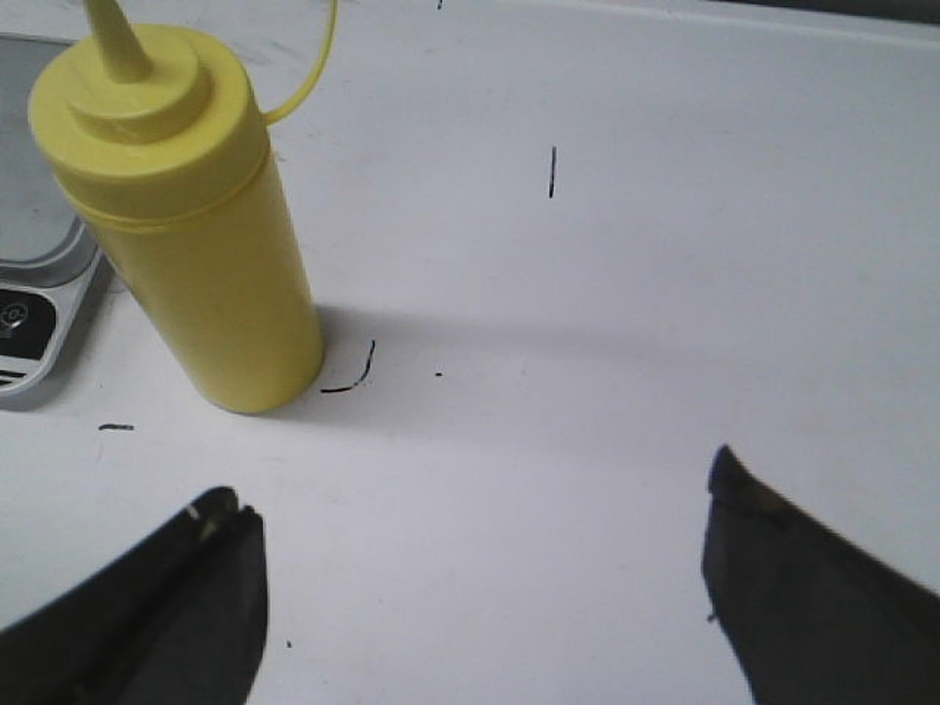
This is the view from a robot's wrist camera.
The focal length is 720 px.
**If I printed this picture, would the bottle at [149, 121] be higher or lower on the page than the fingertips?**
higher

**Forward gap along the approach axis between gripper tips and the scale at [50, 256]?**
22.3 cm

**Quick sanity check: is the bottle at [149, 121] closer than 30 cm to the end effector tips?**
yes

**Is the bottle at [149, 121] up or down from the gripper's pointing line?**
up

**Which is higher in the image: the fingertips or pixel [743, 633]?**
the fingertips

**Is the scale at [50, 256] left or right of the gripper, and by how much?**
left 19.3 cm

